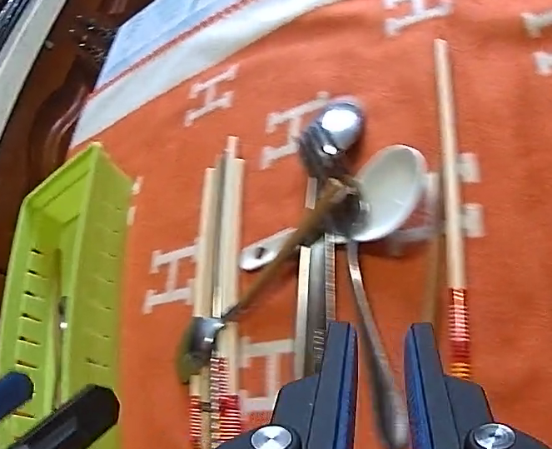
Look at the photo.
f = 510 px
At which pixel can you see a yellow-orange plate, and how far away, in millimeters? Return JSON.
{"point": null, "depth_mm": null}
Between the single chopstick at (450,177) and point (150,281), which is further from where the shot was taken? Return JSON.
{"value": "point (150,281)"}
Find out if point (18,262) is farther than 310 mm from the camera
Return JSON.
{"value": true}
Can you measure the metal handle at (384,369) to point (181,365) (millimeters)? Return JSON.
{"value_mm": 129}
